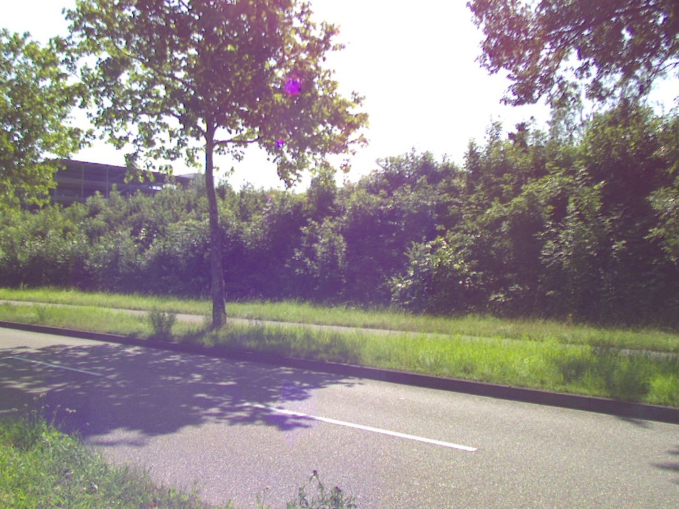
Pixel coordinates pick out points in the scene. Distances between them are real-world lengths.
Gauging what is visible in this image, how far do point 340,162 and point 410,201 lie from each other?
44.3ft

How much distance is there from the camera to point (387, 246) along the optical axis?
27.2 meters

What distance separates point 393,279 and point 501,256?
3.88 m

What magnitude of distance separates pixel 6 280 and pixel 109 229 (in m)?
7.41

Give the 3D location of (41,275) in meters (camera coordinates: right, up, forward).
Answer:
(-18.61, -1.29, 38.63)

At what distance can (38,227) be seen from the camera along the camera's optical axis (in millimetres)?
45149

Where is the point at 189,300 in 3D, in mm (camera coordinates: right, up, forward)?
(-6807, -2024, 28860)

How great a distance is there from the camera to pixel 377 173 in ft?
102

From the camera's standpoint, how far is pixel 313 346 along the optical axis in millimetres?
12179

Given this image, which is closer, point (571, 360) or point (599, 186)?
point (571, 360)

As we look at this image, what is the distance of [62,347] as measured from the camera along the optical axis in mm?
13124

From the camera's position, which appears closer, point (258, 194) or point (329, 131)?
point (329, 131)

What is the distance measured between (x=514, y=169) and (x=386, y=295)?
28.0 feet

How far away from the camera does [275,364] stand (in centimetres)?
1136

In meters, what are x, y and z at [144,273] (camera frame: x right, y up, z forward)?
(-10.27, -0.97, 33.11)

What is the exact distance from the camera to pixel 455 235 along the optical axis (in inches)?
1059

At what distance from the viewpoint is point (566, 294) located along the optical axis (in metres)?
21.8

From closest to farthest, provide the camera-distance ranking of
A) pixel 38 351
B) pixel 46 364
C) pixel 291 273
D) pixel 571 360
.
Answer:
pixel 571 360
pixel 46 364
pixel 38 351
pixel 291 273

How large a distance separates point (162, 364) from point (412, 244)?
1668cm

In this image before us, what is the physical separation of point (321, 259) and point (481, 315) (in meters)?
7.11

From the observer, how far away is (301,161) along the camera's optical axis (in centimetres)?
1797

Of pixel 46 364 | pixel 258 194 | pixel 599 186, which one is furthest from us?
pixel 258 194

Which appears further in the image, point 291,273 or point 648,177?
point 291,273
